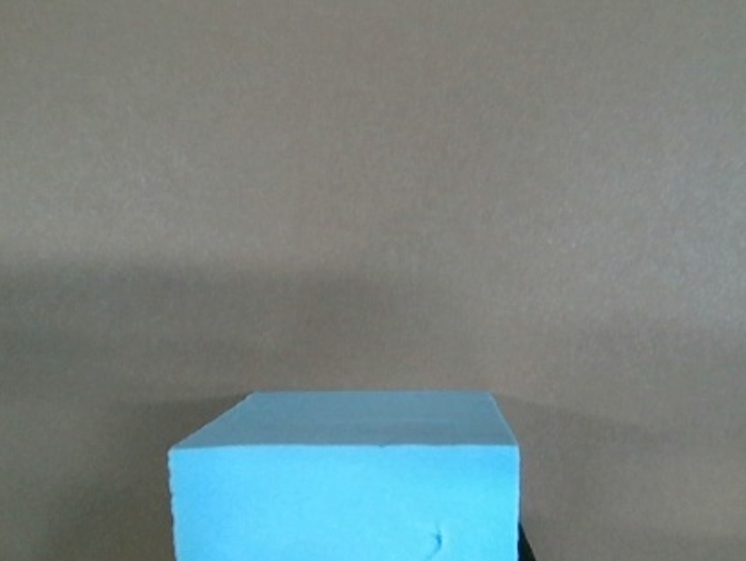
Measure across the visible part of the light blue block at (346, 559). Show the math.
Actual span ≈ 5.7 cm
Opposite edges: (177, 559), (516, 559)
Apparent span = 516 - 177 = 339 px
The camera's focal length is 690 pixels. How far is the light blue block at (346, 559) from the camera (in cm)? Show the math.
Depth = focal length * actual span / apparent span = 690 * 5.7 / 339 = 11.6 cm
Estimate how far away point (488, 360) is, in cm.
17.4
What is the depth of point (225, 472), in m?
0.114
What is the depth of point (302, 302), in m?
0.173
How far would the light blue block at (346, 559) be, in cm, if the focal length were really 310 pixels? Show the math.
Depth = focal length * actual span / apparent span = 310 * 5.7 / 339 = 5.2 cm
